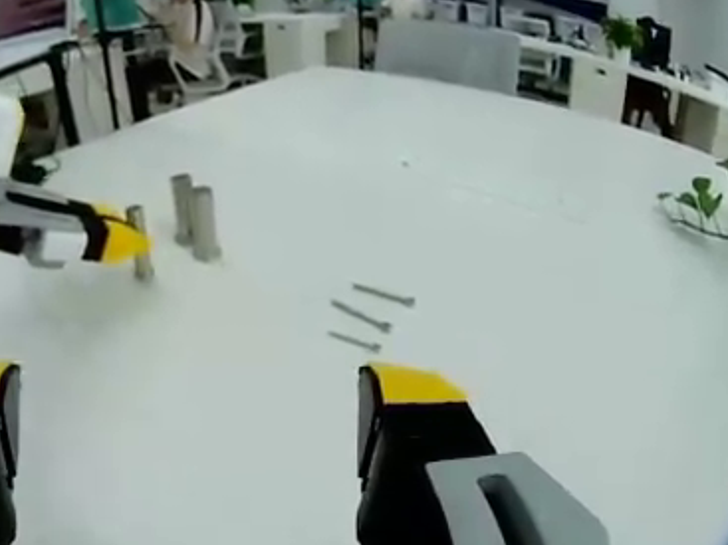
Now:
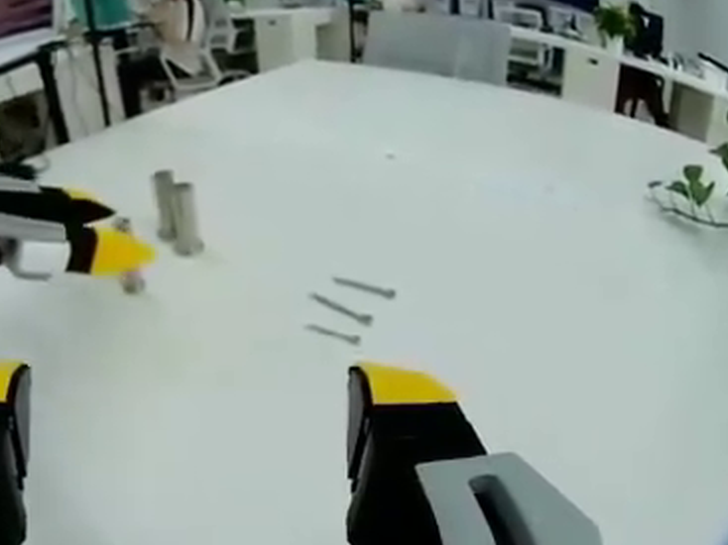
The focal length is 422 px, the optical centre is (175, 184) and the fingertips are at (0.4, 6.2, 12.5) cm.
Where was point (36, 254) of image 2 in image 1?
[58, 243]
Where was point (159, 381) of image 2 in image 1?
[174, 383]
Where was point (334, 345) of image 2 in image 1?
[353, 352]
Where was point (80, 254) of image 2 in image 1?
[93, 248]
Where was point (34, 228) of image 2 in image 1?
[56, 220]
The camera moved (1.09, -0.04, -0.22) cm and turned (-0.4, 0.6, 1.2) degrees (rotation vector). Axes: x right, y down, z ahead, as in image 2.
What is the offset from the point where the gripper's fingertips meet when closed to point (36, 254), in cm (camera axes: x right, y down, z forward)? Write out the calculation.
Match in image 1: (58, 243)
Lens distortion: too large to triangulate
Depth ≈ 24.0 cm
Right of the camera ≈ -8.3 cm
Down from the camera ≈ 4.2 cm
From the fingertips = (right, down, depth) - fingertips = (-8.3, 4.2, 24.0) - (0.4, 6.2, 12.5) = (-8.7, -2.0, 11.5) cm
Between the fingers? no
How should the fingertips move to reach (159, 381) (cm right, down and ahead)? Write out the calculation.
Match in image 1: (174, 383)
Lens distortion: too large to triangulate
Depth ≈ 24.9 cm
Right of the camera ≈ -1.0 cm
Down from the camera ≈ 12.6 cm
From the fingertips = (right, down, depth) - fingertips = (-1.0, 12.6, 24.9) - (0.4, 6.2, 12.5) = (-1.4, 6.4, 12.4) cm
Between the fingers? no
